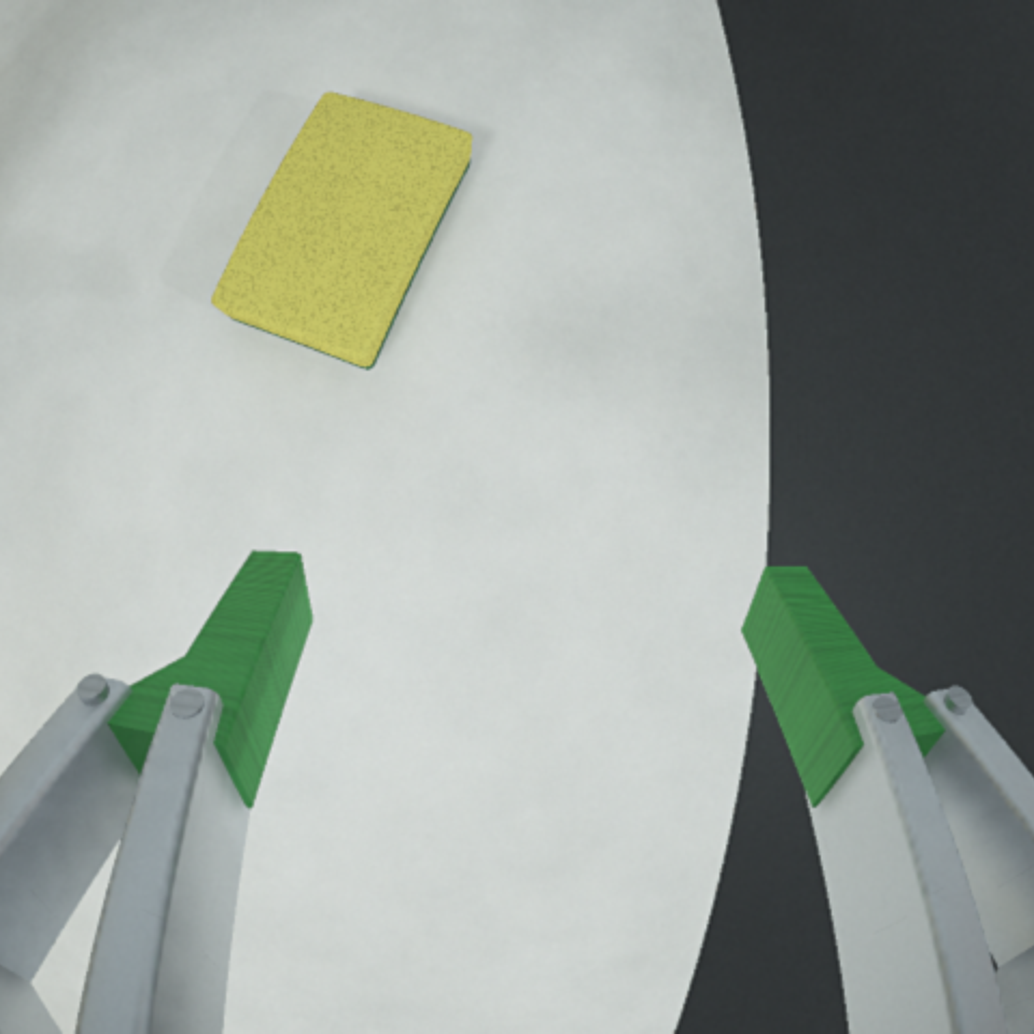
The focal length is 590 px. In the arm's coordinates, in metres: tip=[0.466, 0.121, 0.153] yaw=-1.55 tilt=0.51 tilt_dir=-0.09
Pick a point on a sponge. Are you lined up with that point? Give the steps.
Sponge: pixel (343, 227)
Going straight down, the gripper lands at: (487, 531)
Error right in the picture ≈ -0.057 m
Error up in the picture ≈ 0.109 m
Picture right, in the arm's axes = (cos(yaw), sin(yaw)) = (cos(-1.55), sin(-1.55)) = (0.021, -1.000)
Picture up, in the arm's axes = (-sin(yaw), cos(yaw)) = (1.000, 0.021)
Move = error right · picture right + error up · picture up = -0.057 · (0.021, -1.000) + 0.109 · (1.000, 0.021) = (0.108, 0.059) m
Goal = tip + move = (0.466, 0.121) + (0.108, 0.059) = (0.574, 0.180) m
Distance to move = √(0.108² + 0.059²) = 0.123 m
Lined up (within 0.02 m)? 0.123 ≥ 0.02, so no
